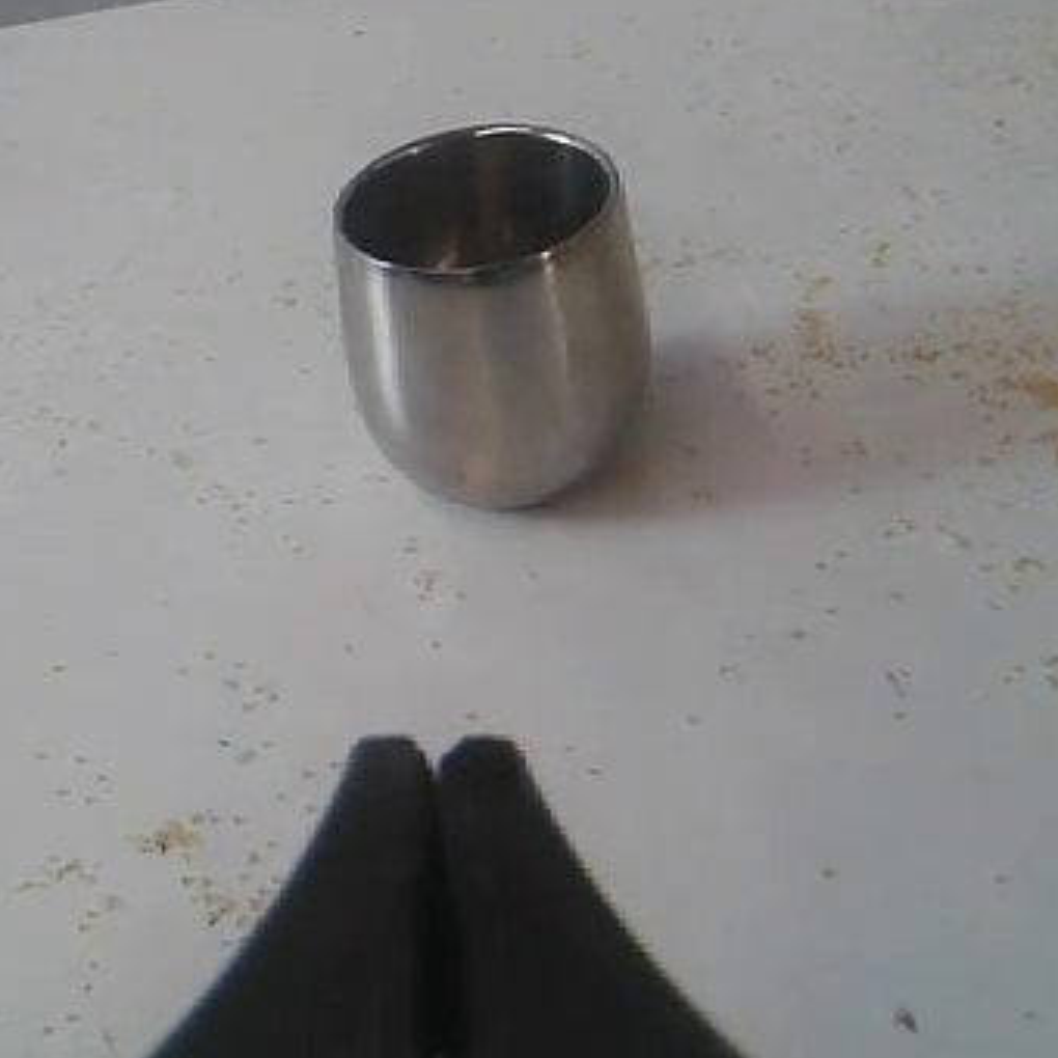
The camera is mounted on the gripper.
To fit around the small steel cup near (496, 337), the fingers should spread 69 millimetres.
